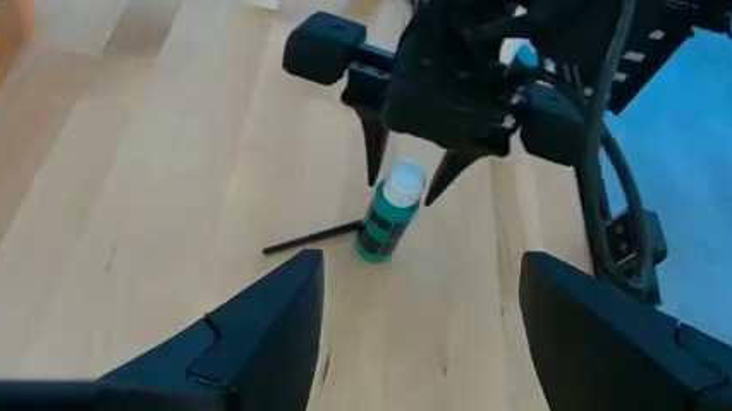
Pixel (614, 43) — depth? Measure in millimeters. around 233 mm
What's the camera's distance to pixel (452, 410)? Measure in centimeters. around 40 cm
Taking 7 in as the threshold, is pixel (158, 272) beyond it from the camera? yep
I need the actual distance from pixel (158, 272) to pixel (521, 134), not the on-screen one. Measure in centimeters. around 27 cm
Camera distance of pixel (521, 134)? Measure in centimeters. around 33 cm
